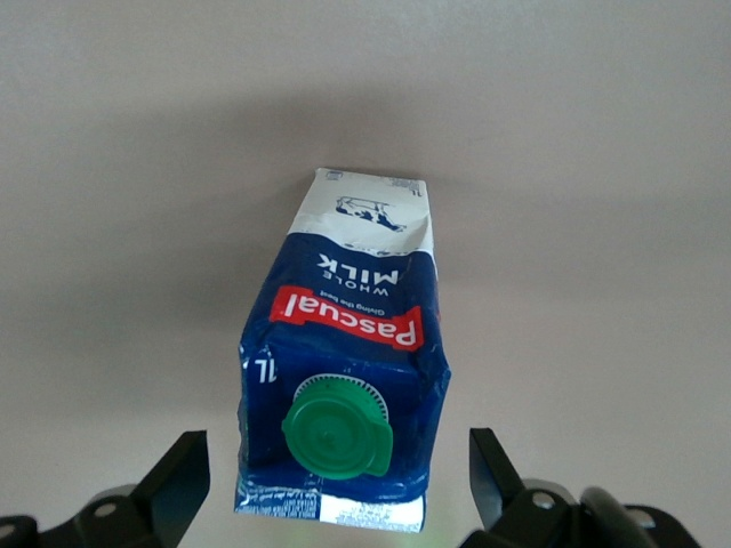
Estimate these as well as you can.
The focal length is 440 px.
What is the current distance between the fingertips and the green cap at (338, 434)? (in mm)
30 millimetres from the fingertips.
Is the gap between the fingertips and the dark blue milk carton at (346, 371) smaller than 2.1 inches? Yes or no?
yes
